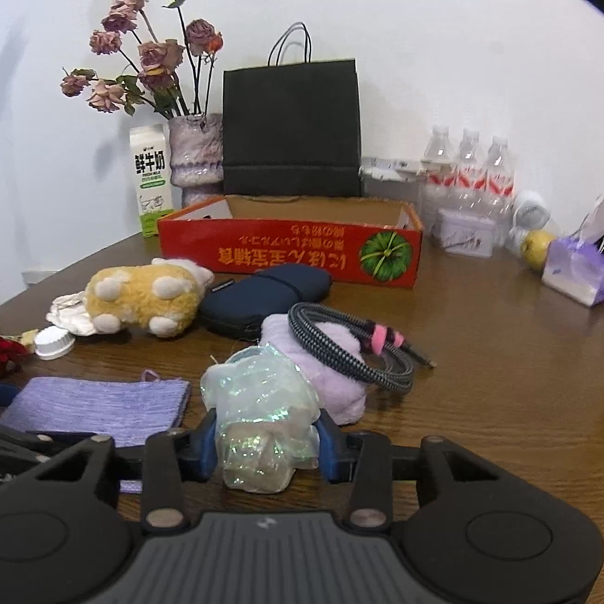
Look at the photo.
[request] How wide is the iridescent plastic bag seen at (265, 403), so I know how far to open the claw (mm)?
[reply] 38 mm
[request] How far is the iridescent plastic bag seen at (265, 403) from me, looking through this camera (mm)?
[reply] 121 mm
